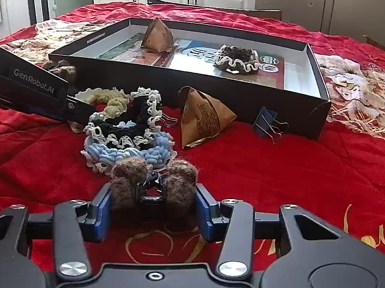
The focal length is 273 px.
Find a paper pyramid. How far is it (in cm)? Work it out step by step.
Pixel: (158, 37)
Edge pixels: (145, 31), (173, 41)
Apparent size = √((173 − 145)² + (41 − 31)²) = 30 px
True size ≈ 4.5 cm
Depth = focal length × true size / apparent size = 273 × 4.5 / 30 = 41.0 cm
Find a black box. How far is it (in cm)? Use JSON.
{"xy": [247, 104], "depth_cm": 24.0}
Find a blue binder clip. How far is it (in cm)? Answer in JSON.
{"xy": [267, 122], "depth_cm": 22.9}
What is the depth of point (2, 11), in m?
2.416
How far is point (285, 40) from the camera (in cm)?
38.1
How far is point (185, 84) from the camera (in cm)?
25.7
